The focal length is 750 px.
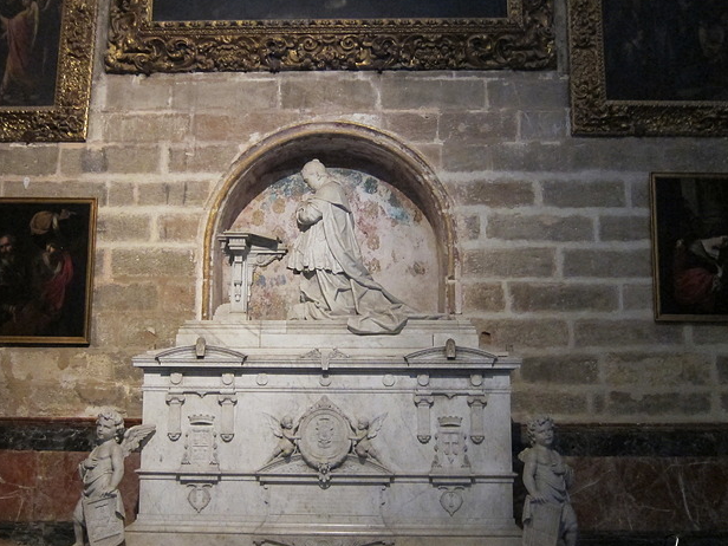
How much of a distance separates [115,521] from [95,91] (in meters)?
3.56

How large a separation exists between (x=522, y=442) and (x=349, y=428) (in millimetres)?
1601

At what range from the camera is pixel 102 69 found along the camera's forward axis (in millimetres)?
6258

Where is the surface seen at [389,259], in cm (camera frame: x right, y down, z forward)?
(22, -12, 648)

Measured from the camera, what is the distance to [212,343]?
5055mm

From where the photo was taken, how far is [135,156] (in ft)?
20.0

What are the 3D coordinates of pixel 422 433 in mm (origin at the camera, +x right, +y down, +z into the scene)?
(374, 1029, 4829)

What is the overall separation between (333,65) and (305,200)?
1.17 meters

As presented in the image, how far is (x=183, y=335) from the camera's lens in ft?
16.7

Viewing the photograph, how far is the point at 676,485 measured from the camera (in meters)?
5.65

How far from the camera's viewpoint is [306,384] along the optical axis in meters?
4.90

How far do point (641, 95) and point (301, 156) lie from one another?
285cm

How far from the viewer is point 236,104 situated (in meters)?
6.18

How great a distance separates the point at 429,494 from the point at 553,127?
3160 millimetres

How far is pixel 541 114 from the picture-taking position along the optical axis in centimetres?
618

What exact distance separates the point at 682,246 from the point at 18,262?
17.4 feet

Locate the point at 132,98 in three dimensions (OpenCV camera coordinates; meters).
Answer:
(-1.94, -1.46, 6.18)

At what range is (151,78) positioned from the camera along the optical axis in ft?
20.4
